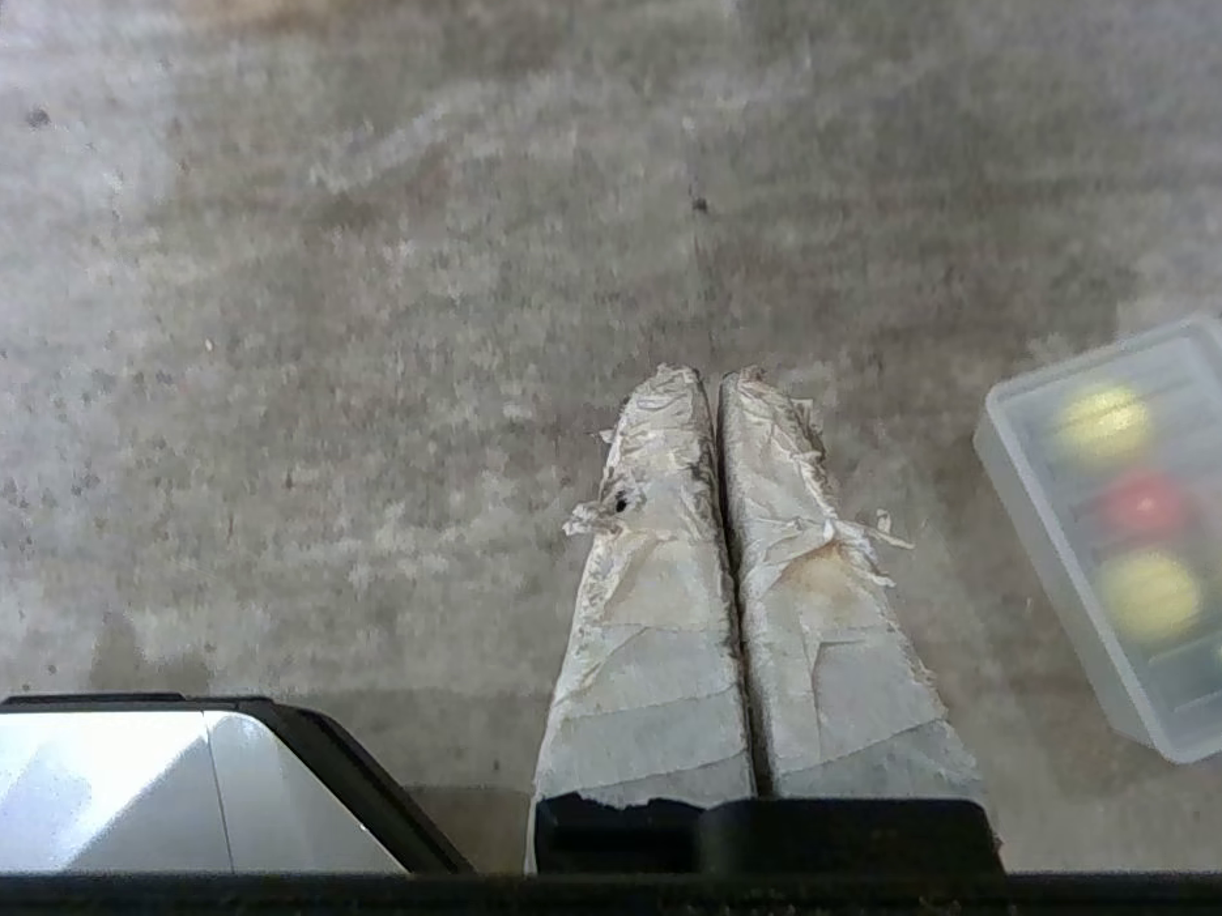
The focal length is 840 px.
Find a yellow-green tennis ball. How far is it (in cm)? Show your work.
Position in the image: (1149, 584)
Edge pixels: (1107, 611), (1197, 581)
Size in the image = sqrt((1197 - 1107)^2 + (611 - 581)^2) = 95 px
Real size ≈ 6.5 cm
Distance = focal length * real size / size in the image = 840 * 6.5 / 95 = 57.5 cm
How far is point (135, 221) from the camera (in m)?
0.789
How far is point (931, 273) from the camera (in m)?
0.708
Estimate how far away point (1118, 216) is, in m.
0.712
